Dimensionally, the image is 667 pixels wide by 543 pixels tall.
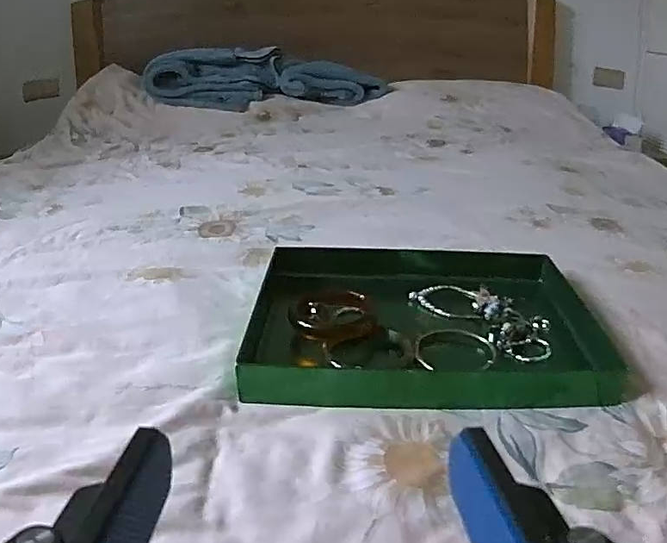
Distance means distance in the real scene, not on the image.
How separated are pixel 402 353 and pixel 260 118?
4.047 ft

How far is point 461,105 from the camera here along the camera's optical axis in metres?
1.516

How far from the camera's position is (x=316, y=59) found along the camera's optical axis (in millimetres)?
1809

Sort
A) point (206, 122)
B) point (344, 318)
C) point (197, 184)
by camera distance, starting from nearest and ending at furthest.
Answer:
point (344, 318) < point (197, 184) < point (206, 122)

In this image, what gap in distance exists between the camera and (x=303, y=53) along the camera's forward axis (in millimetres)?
1801

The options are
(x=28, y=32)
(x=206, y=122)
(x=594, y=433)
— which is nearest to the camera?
(x=594, y=433)

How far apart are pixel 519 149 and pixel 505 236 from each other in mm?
627

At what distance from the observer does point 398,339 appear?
0.436 metres

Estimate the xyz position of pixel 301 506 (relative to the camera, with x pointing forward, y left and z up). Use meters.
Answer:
(0.289, 0.018, -0.137)

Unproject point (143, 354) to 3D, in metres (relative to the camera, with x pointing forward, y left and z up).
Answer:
(0.426, 0.161, -0.070)

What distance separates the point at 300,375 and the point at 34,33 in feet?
6.789

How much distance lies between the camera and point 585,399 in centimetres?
36.6

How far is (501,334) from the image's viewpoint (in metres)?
0.455

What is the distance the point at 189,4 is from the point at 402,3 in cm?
77.6

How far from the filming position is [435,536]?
0.872 feet

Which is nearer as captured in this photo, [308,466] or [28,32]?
[308,466]

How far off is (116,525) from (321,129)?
1.399 meters

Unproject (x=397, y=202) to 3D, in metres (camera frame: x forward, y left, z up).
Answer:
(0.803, -0.097, 0.105)

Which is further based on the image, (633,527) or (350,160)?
(350,160)

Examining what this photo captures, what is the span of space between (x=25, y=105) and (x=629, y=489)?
2.303m

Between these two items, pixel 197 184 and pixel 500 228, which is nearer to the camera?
pixel 500 228

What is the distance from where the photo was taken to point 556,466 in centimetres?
31.2

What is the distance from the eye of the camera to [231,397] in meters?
0.379
